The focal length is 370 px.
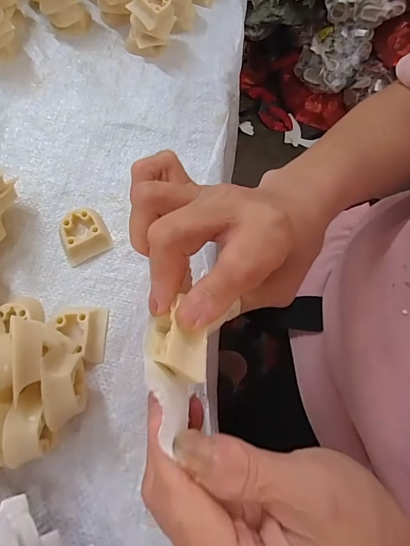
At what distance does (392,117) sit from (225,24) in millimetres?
236

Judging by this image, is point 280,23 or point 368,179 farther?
point 280,23

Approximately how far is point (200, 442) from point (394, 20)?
4.130 ft

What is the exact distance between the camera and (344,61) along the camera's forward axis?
39.92 inches

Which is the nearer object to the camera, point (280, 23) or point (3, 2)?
point (3, 2)

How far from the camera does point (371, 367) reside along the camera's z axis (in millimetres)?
326

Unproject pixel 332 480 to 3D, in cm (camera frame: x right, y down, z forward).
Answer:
(4.5, 7.0, 17.3)

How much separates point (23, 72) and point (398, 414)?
0.448 meters

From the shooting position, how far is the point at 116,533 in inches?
10.87

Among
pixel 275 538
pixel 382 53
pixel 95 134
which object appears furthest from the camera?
pixel 382 53

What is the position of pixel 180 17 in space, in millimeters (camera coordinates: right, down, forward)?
(-29, -298, 362)

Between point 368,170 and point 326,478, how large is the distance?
19.1cm

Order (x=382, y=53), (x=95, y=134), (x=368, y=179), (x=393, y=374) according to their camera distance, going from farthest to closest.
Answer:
(x=382, y=53), (x=95, y=134), (x=393, y=374), (x=368, y=179)

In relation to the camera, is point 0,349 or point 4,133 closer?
point 0,349

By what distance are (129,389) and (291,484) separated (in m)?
0.154

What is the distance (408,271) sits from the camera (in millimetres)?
268

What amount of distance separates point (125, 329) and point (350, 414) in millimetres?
200

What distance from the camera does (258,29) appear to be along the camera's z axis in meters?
1.073

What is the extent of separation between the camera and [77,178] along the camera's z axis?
1.069 feet

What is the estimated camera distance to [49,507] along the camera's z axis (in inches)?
10.84

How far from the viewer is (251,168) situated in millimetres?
1114

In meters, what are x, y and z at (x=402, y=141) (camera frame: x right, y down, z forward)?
(0.146, -0.103, 0.273)

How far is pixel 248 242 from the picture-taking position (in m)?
0.163
